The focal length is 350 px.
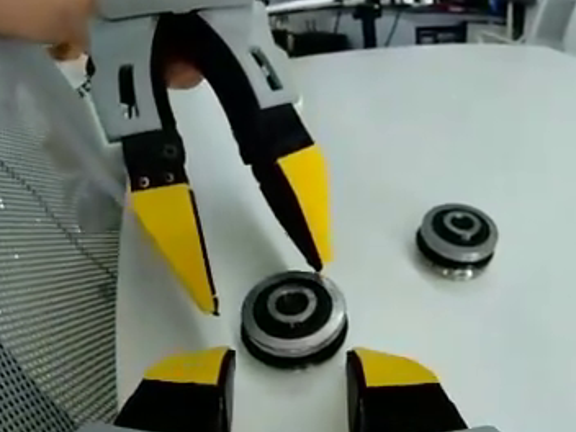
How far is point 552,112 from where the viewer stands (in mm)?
333

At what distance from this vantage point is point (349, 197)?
0.224 meters

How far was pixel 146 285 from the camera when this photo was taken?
6.87 inches

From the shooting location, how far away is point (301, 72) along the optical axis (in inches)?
20.00

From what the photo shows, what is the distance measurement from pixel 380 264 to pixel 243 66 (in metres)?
0.117

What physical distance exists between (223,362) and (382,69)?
51.1 centimetres

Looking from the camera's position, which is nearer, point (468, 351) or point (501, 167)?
point (468, 351)

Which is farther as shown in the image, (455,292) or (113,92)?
(455,292)

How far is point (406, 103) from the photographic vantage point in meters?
0.360

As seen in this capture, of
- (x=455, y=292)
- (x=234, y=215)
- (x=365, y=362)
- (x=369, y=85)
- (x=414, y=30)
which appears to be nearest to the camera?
(x=365, y=362)

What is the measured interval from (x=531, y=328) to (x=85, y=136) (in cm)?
34.8

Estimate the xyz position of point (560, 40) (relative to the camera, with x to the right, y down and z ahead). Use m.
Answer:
(1.522, -0.919, 1.285)

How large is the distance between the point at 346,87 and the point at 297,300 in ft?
1.184

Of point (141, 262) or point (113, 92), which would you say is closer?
point (113, 92)

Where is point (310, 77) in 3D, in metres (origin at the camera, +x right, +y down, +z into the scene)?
(0.032, -0.201, 0.477)

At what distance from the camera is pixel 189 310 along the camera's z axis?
16.0 centimetres

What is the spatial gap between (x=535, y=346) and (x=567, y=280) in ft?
0.170

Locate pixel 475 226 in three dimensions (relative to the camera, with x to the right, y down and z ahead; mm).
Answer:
(93, 7, 155)

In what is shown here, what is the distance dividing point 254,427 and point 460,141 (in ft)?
0.901

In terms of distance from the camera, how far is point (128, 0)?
0.106 m

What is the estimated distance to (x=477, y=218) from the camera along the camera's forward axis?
16.3 cm

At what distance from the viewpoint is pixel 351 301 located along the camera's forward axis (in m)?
0.157

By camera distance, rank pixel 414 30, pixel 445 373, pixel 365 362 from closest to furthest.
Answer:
pixel 365 362, pixel 445 373, pixel 414 30
